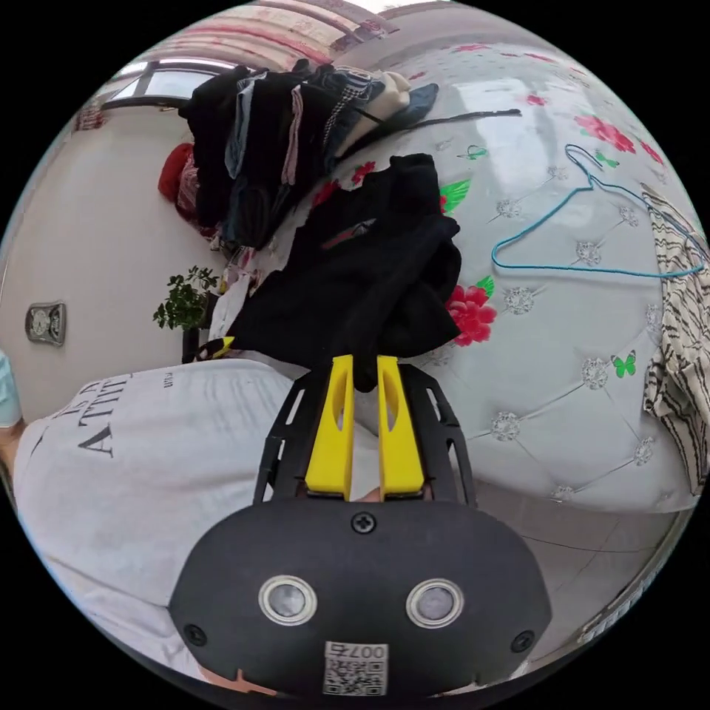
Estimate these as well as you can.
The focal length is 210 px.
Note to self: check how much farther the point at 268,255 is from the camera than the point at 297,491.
748mm
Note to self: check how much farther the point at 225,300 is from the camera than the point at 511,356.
627mm
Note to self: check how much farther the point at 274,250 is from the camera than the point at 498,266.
553mm
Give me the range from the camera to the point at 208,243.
1355mm
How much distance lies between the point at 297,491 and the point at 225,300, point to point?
1009mm
